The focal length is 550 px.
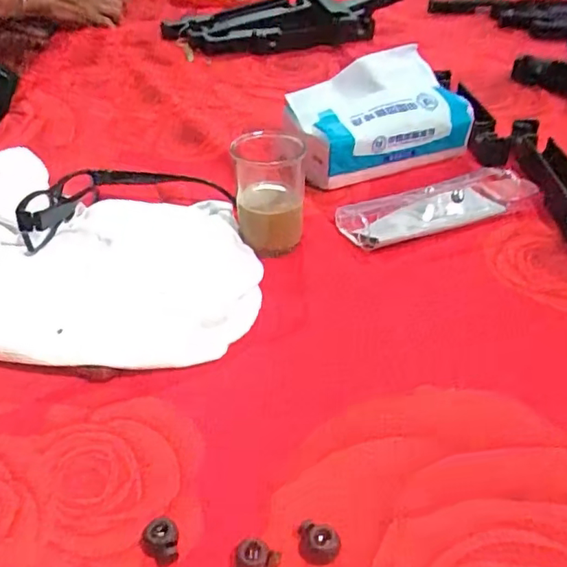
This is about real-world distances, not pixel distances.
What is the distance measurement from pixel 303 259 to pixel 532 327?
0.529 ft

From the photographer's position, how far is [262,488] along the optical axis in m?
0.27

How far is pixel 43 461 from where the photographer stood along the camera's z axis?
280 millimetres

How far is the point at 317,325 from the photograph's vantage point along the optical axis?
1.158 feet

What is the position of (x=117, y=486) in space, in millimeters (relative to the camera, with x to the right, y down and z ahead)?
(-82, 100, 270)

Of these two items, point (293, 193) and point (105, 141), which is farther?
point (105, 141)

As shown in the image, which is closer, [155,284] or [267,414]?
[267,414]

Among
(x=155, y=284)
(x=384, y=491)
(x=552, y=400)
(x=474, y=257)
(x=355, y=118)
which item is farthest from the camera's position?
(x=355, y=118)

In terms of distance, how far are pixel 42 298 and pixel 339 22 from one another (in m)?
0.65

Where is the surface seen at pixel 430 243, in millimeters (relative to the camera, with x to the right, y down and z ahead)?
(111, -31, 418)

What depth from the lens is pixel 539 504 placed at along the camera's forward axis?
10.11 inches

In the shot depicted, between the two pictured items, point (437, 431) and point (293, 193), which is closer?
point (437, 431)

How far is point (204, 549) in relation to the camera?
0.25 meters

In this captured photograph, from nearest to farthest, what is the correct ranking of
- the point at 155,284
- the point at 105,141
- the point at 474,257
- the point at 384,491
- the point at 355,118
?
the point at 384,491 → the point at 155,284 → the point at 474,257 → the point at 355,118 → the point at 105,141

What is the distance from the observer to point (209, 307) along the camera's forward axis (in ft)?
1.12

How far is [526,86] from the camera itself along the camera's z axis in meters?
0.66

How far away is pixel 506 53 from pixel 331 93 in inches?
15.80

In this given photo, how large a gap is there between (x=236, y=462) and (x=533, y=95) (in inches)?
21.60

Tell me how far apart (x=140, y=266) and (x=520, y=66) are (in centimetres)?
53.8

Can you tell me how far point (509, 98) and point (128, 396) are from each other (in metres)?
0.52

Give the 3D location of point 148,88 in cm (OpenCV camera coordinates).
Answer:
(-17.0, -24.7, 69.4)

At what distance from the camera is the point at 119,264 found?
0.37m

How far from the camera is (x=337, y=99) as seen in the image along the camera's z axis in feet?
1.56
